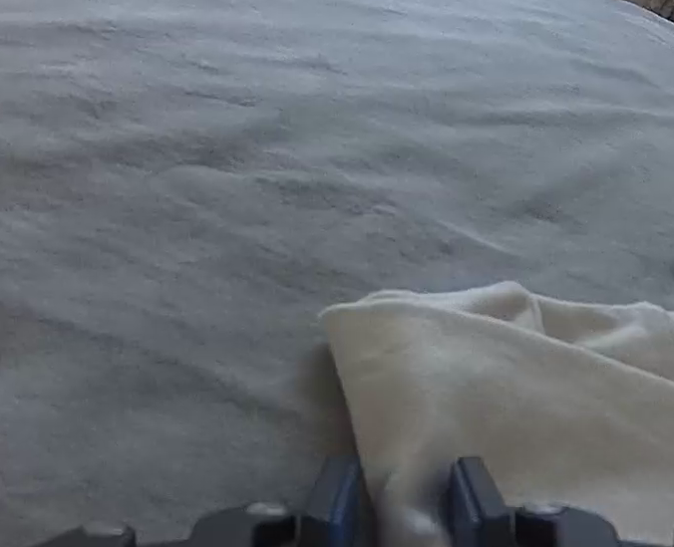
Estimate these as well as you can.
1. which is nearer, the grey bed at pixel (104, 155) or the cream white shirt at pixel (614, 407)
cream white shirt
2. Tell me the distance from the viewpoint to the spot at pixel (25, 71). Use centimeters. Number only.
27.4
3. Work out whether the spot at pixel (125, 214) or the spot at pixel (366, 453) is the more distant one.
spot at pixel (125, 214)
